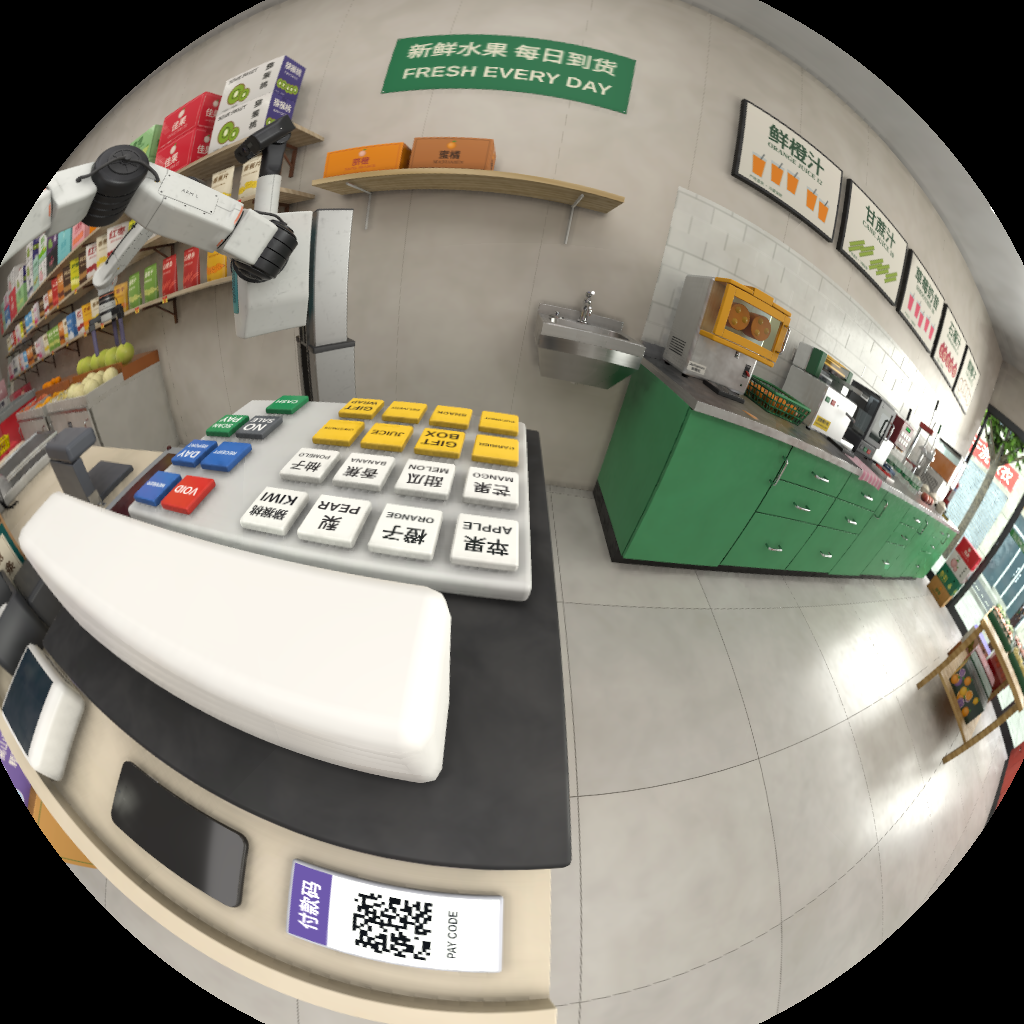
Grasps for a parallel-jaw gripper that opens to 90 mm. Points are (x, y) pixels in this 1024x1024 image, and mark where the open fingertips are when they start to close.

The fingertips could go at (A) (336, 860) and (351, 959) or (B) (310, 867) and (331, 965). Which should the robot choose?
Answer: A

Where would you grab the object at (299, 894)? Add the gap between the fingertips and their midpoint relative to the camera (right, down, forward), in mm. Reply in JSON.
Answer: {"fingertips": [[388, 969], [393, 873]], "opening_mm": 90, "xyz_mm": [-82, 278, 96]}

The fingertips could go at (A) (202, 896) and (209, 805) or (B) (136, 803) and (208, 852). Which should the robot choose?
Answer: A

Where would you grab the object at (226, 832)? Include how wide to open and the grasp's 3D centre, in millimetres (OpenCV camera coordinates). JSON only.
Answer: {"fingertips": [[167, 873], [184, 788]], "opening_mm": 90, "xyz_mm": [-267, 253, 80]}

